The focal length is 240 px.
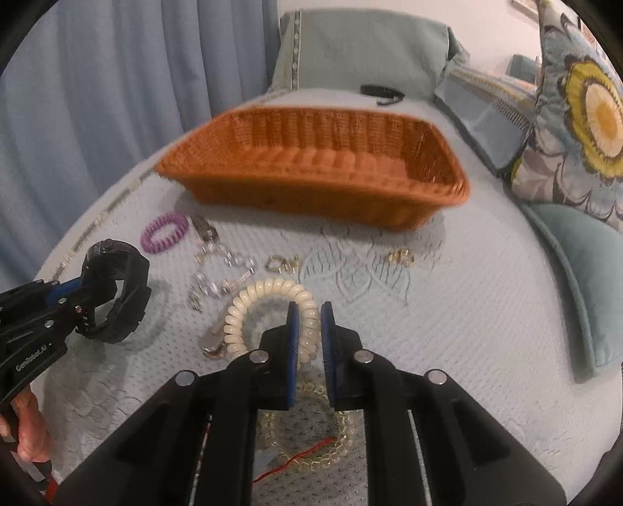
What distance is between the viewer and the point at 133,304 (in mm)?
113

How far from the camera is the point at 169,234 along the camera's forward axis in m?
0.22

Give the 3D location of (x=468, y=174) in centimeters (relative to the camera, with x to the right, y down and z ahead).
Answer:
(25.3, -12.5, 30.8)

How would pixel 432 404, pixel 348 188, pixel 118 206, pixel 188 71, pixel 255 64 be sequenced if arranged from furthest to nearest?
pixel 255 64 → pixel 188 71 → pixel 118 206 → pixel 348 188 → pixel 432 404

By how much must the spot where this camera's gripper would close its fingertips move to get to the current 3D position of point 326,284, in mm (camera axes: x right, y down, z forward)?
(11, -14, 43)

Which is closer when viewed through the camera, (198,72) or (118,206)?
(118,206)

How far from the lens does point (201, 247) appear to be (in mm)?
202

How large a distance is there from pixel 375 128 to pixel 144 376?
1.171 ft

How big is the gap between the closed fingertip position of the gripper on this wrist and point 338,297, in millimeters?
40

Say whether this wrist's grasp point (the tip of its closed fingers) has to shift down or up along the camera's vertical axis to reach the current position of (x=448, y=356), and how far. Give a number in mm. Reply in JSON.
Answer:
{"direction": "down", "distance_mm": 33}

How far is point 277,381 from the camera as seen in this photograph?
0.231ft

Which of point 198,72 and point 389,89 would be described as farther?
point 389,89

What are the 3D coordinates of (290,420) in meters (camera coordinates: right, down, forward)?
(-0.011, 0.094, 0.110)

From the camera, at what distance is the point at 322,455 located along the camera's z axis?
0.10m

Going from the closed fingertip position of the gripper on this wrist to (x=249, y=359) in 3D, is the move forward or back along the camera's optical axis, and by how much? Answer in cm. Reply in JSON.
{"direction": "back", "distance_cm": 5.2}

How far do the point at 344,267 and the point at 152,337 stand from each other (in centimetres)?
15.8

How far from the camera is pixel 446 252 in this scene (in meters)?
0.19

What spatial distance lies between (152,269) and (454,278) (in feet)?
0.88

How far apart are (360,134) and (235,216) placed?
0.19 metres

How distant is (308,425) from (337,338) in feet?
0.21

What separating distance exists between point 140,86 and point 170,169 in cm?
55.8

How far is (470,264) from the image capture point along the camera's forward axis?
0.18 meters

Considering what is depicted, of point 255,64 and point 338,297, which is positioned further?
point 255,64

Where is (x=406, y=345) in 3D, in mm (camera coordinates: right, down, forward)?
(63, 60, 139)

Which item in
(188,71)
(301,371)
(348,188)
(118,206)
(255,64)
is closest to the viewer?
(301,371)

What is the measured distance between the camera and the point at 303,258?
0.19 metres

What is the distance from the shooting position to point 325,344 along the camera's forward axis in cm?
8.9
